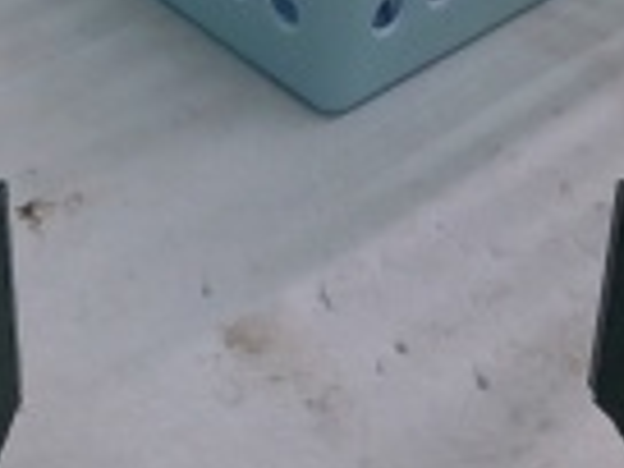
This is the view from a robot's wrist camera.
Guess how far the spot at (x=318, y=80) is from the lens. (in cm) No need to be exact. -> 20 cm, roughly.
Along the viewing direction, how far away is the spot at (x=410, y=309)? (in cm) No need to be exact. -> Approximately 18 cm.
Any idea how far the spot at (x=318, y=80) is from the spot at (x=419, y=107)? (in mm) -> My estimate is 24 mm.
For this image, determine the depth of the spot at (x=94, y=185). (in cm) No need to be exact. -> Close to 20 cm.
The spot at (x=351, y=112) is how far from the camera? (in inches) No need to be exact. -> 8 in, roughly.
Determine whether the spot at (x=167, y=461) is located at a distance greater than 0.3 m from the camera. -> nope
